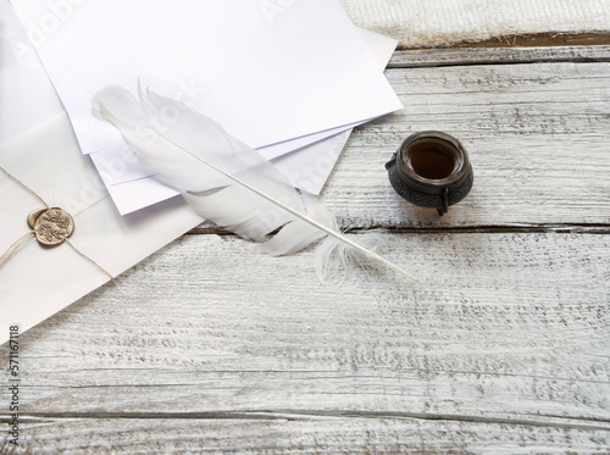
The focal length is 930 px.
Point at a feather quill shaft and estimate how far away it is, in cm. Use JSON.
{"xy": [222, 177], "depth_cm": 54.6}
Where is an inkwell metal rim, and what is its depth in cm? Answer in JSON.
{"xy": [453, 150], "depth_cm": 52.3}
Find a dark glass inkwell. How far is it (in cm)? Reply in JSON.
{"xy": [431, 171], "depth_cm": 53.4}
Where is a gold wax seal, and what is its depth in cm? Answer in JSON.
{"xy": [51, 226], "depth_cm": 54.3}
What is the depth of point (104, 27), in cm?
57.9
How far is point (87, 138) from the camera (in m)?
0.557
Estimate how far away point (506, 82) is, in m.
0.578
